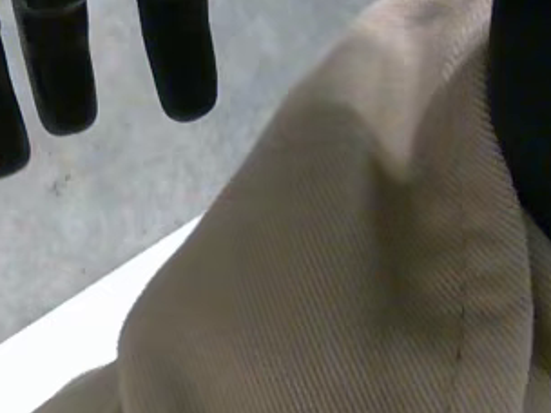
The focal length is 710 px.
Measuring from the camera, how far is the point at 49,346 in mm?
562

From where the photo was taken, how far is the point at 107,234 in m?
0.76

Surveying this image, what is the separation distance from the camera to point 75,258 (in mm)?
717

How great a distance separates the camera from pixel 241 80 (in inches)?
37.71

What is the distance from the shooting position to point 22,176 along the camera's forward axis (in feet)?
2.25

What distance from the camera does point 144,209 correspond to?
31.45 inches

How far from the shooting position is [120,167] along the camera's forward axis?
782mm

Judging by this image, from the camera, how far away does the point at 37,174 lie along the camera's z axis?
27.50 inches

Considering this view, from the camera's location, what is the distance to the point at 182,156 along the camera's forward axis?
0.86 meters
